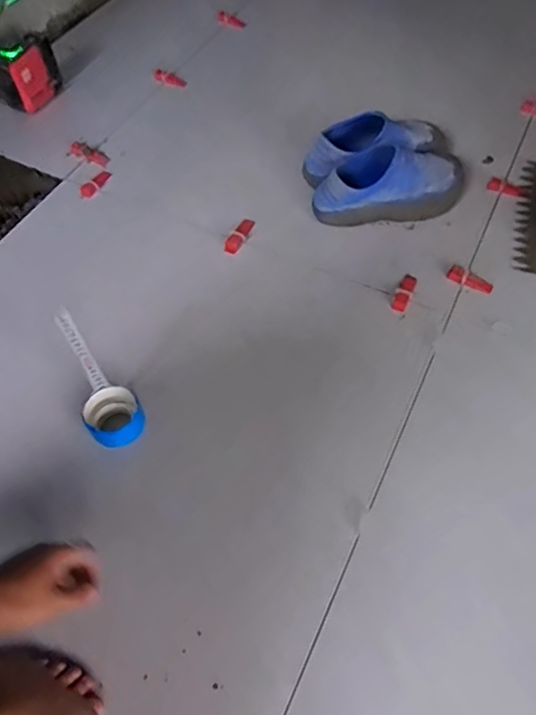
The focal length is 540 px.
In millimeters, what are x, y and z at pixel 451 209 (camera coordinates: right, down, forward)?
(330, -264, 987)

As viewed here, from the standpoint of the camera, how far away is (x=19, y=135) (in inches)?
44.25

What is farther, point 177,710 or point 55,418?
point 55,418

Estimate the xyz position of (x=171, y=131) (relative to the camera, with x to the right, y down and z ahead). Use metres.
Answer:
(-0.193, -0.452, 1.124)

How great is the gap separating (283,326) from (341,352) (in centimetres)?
10.4

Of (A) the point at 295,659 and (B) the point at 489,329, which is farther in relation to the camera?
(B) the point at 489,329

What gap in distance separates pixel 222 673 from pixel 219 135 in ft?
3.072

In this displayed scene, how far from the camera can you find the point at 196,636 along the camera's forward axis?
59.5cm

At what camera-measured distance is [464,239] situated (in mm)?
944

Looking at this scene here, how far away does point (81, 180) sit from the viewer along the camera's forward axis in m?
1.024

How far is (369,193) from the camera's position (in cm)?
90.2

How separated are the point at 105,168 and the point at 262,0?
71.6 centimetres

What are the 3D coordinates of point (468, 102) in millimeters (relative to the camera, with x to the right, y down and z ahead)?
(425, -536, 1174)

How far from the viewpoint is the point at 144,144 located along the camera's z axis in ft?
3.615

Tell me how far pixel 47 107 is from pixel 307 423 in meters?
0.877

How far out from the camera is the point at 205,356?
2.836 ft

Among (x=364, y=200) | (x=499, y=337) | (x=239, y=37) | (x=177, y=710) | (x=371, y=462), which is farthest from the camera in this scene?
(x=239, y=37)

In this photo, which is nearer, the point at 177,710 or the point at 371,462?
the point at 177,710

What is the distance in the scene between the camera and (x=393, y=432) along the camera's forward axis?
0.715 meters

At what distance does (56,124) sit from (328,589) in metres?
1.010

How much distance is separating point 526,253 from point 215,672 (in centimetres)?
79.1

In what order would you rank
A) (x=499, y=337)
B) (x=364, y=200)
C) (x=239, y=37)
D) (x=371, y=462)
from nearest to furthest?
(x=371, y=462), (x=499, y=337), (x=364, y=200), (x=239, y=37)

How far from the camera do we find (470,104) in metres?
1.170
